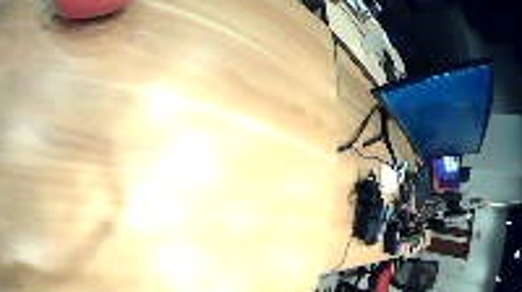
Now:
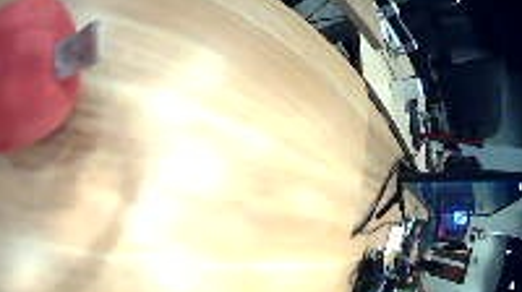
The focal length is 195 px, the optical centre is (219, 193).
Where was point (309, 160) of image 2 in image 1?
[285, 63]
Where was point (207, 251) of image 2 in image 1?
[213, 102]
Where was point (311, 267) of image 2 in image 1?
[305, 150]
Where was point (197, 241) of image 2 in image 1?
[205, 92]
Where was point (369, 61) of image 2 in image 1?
[339, 23]
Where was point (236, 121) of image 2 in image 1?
[227, 27]
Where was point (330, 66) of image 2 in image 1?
[295, 11]
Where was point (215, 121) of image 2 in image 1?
[213, 25]
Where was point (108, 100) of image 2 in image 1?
[146, 7]
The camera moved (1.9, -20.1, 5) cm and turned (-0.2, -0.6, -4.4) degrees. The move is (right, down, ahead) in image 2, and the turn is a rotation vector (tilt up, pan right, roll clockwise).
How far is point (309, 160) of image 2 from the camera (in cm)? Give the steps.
Match in image 1: (285, 63)
Lens distortion: too large to triangulate
Estimated depth ~ 27.9 cm
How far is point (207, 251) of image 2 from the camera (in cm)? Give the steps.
Match in image 1: (213, 102)
Lens distortion: too large to triangulate
Estimated depth ~ 21.8 cm
